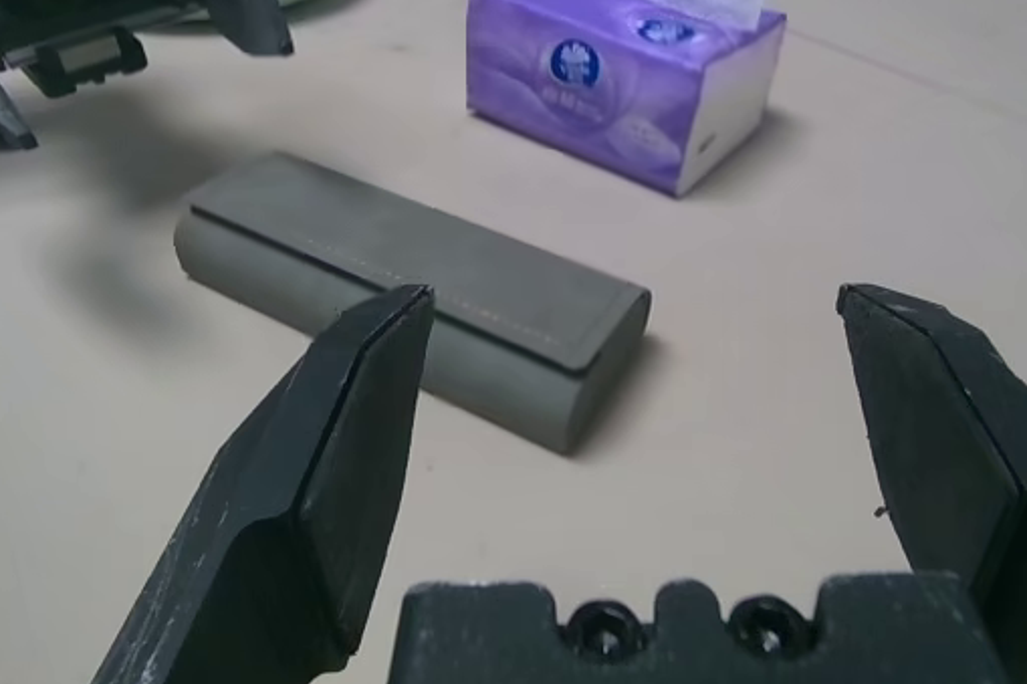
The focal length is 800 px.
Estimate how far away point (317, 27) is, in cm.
46.7
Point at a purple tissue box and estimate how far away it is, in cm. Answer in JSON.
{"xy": [646, 89], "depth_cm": 32.5}
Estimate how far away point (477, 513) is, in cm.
20.7
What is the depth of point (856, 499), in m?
0.221
